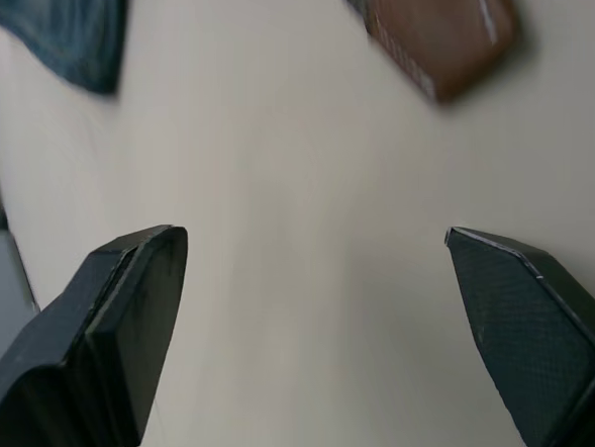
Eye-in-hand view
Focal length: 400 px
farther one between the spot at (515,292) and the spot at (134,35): spot at (134,35)
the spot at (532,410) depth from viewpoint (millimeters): 68
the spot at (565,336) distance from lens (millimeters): 61
